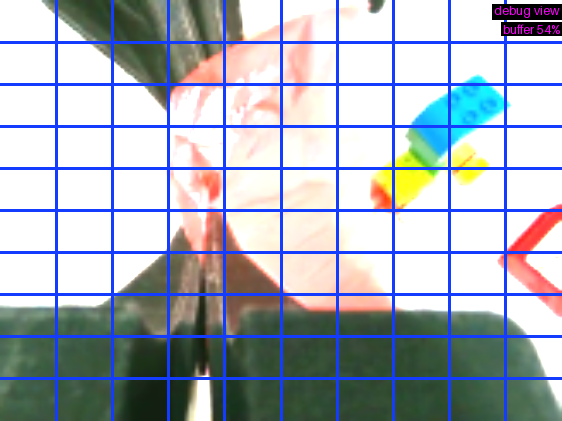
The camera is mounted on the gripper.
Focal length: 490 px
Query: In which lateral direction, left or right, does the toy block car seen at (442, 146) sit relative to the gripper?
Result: Right.
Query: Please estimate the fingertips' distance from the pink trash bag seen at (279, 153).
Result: 3.2 cm.
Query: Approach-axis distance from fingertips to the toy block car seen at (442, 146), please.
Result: 13.8 cm.
